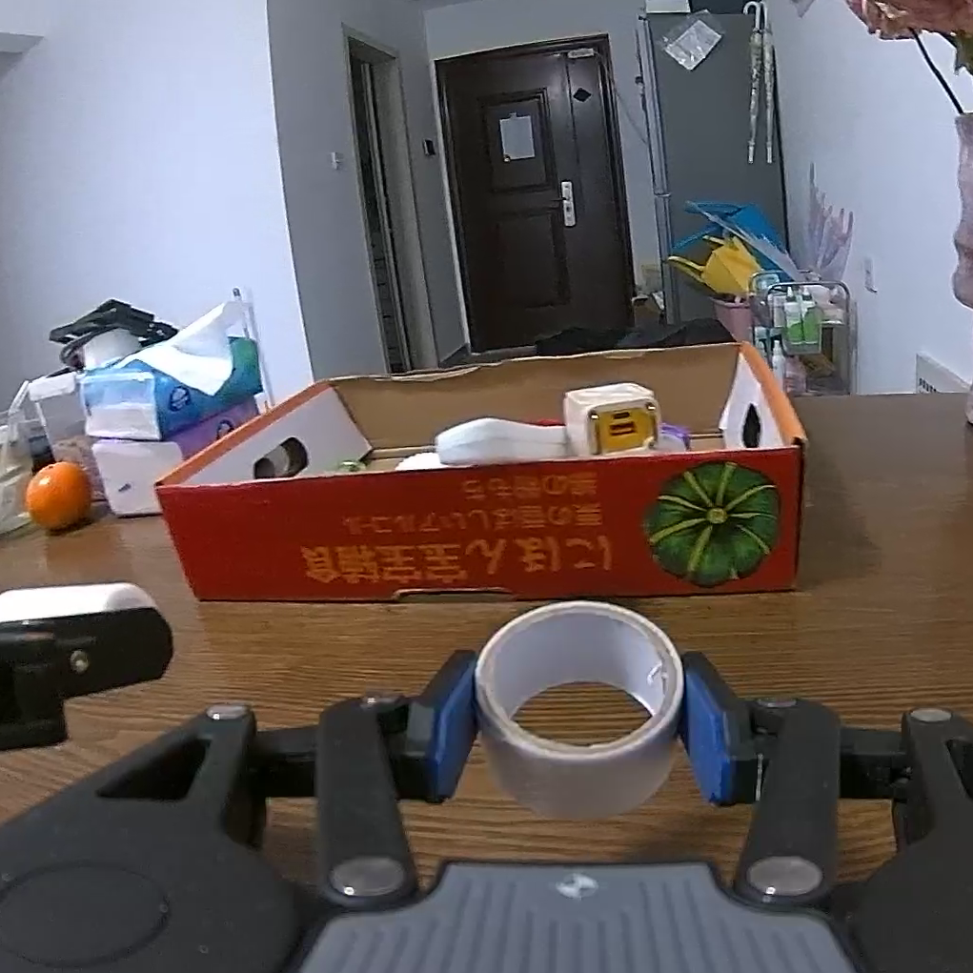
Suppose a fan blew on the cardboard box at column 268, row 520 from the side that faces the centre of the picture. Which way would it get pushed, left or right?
left
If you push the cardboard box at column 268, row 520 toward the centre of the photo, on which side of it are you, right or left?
left
